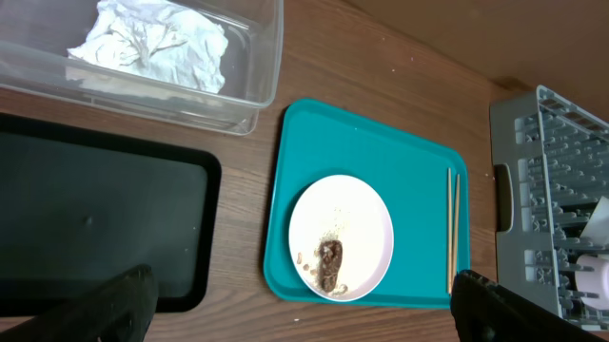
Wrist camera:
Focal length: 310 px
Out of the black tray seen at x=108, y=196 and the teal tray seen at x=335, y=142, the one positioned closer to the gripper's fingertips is the black tray.
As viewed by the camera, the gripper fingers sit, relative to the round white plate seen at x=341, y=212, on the left.
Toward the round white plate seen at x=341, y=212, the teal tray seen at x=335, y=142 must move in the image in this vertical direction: down.
